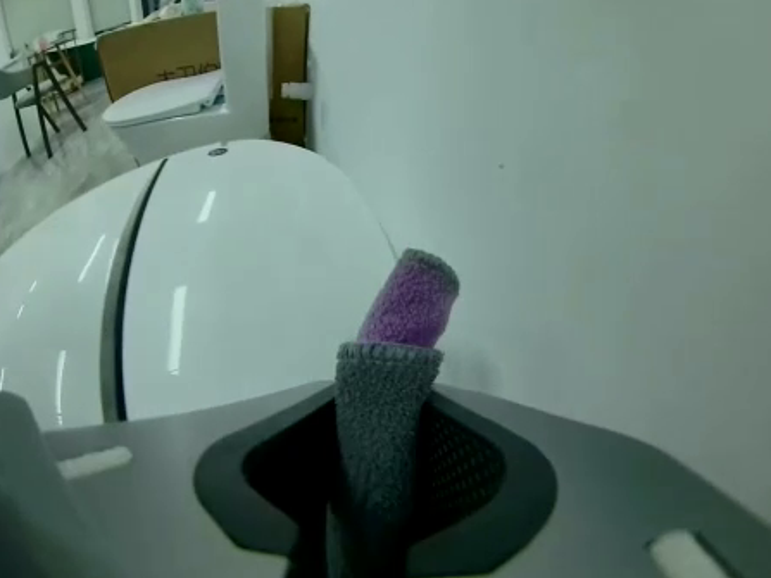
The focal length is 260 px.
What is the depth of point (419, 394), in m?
0.081
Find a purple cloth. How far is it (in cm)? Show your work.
Pixel: (413, 294)
Edge pixels: (380, 291), (445, 324)
Span in pixels = sqrt((445 - 380)^2 + (324 - 291)^2) = 73 px
Actual span ≈ 2.7 cm
Distance = focal length * actual span / span in pixels = 260 * 2.7 / 73 = 9.6 cm
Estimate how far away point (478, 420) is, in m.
0.068
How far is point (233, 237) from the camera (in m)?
0.194
